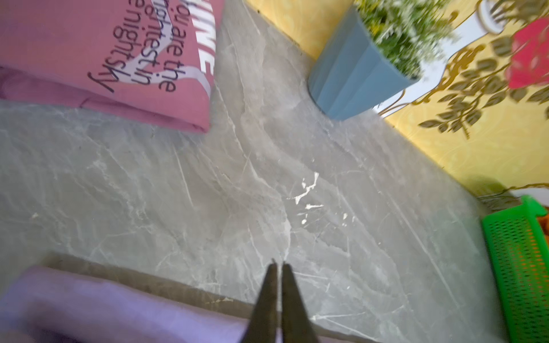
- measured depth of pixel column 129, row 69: 17 centimetres.
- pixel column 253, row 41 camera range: 31 centimetres.
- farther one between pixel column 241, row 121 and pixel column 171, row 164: Pixel column 241, row 121.
